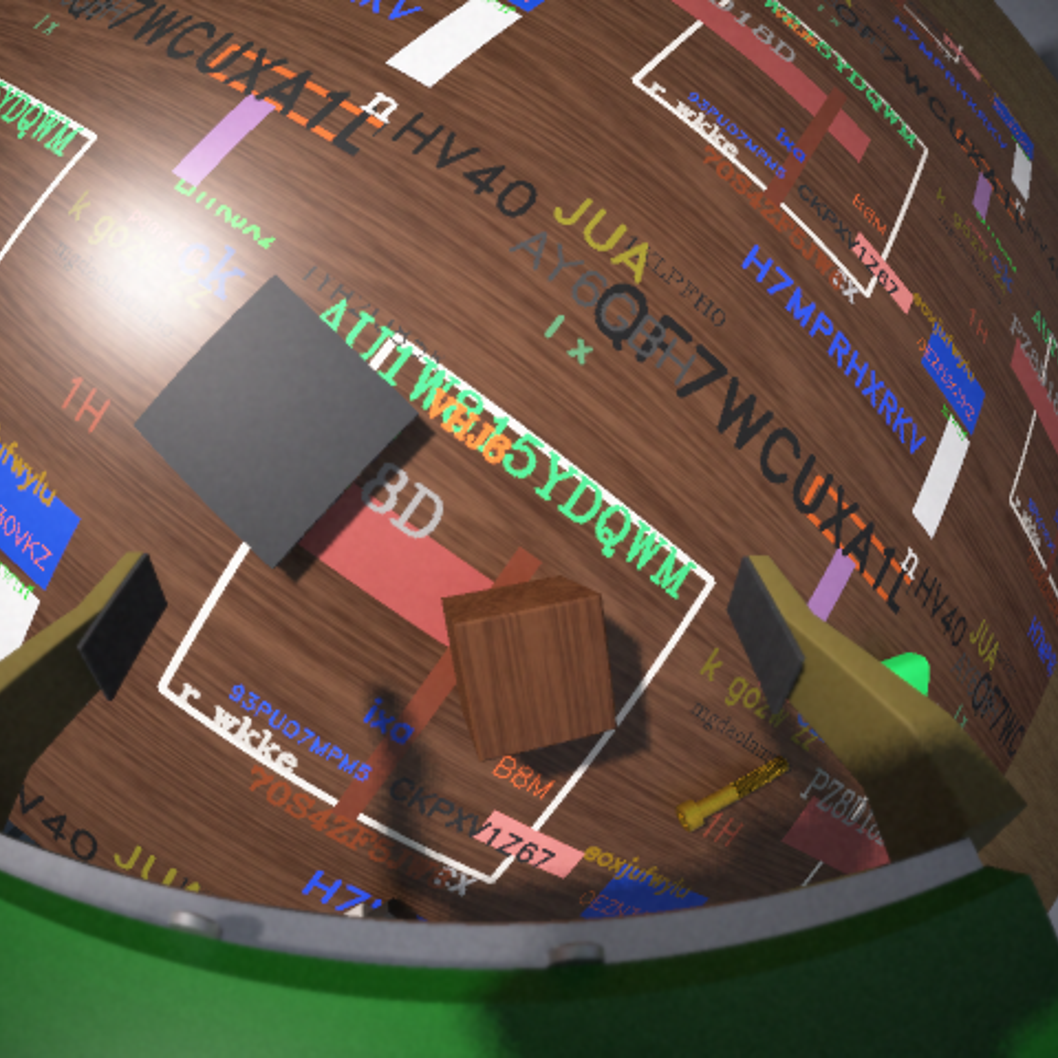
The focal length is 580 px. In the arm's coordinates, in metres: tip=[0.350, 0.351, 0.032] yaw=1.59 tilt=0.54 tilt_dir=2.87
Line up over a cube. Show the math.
Cube: at (530, 664)
Where the gripper would land: (415, 546)
Offset right in the picture ≈ 0.028 m
Offset up in the picture ≈ -0.029 m
Picture right, in the arm's axes = (cos(yaw), sin(yaw)) = (cos(1.59), sin(1.59)) = (-0.019, 1.000)
Picture up, in the arm's axes = (-sin(yaw), cos(yaw)) = (-1.000, -0.019)
Move = offset right × picture right + offset up × picture up = 0.028 × (-0.019, 1.000) + (-0.029) × (-1.000, -0.019) = (0.028, 0.029) m
New position = tip + move = (0.350, 0.351) + (0.028, 0.029) = (0.378, 0.380) m
Distance to move = √(0.028² + 0.029²) = 0.040 m
Lined up before moving (within 0.02 m)? 0.040 ≥ 0.02, so no
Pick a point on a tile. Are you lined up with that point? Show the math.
Tile: at (274, 419)
Where the gripper would land: (415, 546)
Offset right in the picture ≈ -0.042 m
Offset up in the picture ≈ 0.039 m
Picture right, in the arm's axes = (cos(yaw), sin(yaw)) = (cos(1.59), sin(1.59)) = (-0.019, 1.000)
Picture up, in the arm's axes = (-sin(yaw), cos(yaw)) = (-1.000, -0.019)
Move = offset right × picture right + offset up × picture up = -0.042 × (-0.019, 1.000) + 0.039 × (-1.000, -0.019) = (-0.038, -0.043) m
New position = tip + move = (0.350, 0.351) + (-0.038, -0.043) = (0.312, 0.308) m
Distance to move = √((-0.038)² + (-0.043)²) = 0.057 m
Lined up (within 0.02 m)? 0.057 ≥ 0.02, so no
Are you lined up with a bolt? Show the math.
Bolt: at (728, 792)
Where the gripper would land: (415, 546)
Offset right in the picture ≈ 0.117 m
Offset up in the picture ≈ -0.099 m
Picture right, in the arm's axes = (cos(yaw), sin(yaw)) = (cos(1.59), sin(1.59)) = (-0.019, 1.000)
Picture up, in the arm's axes = (-sin(yaw), cos(yaw)) = (-1.000, -0.019)
Move = offset right × picture right + offset up × picture up = 0.117 × (-0.019, 1.000) + (-0.099) × (-1.000, -0.019) = (0.097, 0.119) m
New position = tip + move = (0.350, 0.351) + (0.097, 0.119) = (0.447, 0.470) m
Distance to move = √(0.097² + 0.119²) = 0.154 m
Lined up (within 0.02 m)? 0.154 ≥ 0.02, so no
